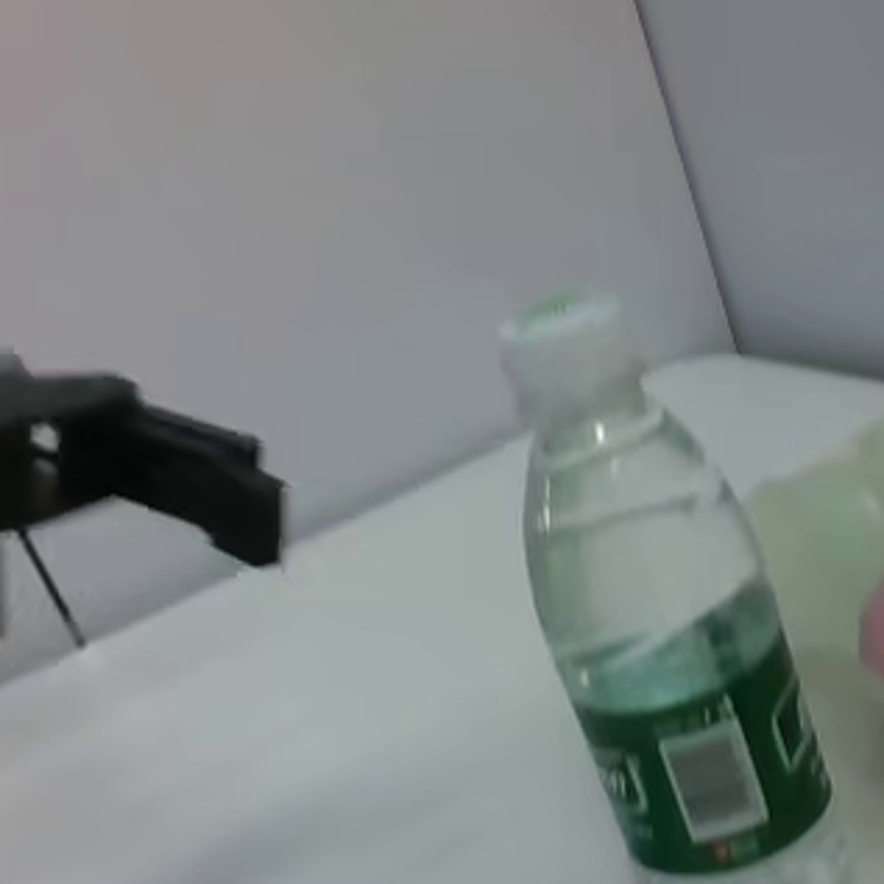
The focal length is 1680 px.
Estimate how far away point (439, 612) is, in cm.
74.1
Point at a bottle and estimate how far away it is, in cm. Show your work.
Pixel: (679, 698)
Edge pixels: (554, 660), (767, 585)
Apparent size = sqrt((767 - 554)^2 + (660 - 585)^2) = 226 px
Physical size: about 5.7 cm
Depth = focal length * physical size / apparent size = 1680 * 5.7 / 226 = 42.4 cm
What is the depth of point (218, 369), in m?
0.845
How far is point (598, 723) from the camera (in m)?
0.428
